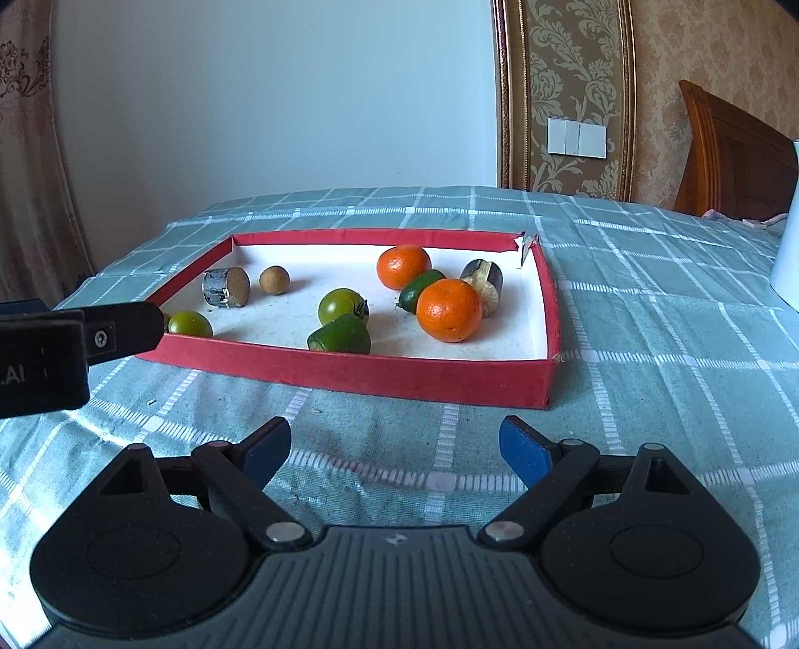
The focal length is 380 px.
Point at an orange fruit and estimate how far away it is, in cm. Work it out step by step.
Position in the image: (448, 307)
Edge pixels: (416, 310), (482, 310)
Apparent span = 482 - 416 = 66 px
Actual span ≈ 4.3 cm
Depth = focal length · actual span / apparent span = 380 · 4.3 / 66 = 24.8 cm
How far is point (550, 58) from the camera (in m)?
0.646
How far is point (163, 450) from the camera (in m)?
0.181
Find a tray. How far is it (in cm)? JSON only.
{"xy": [506, 363], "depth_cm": 18.0}
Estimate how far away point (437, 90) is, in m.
0.757
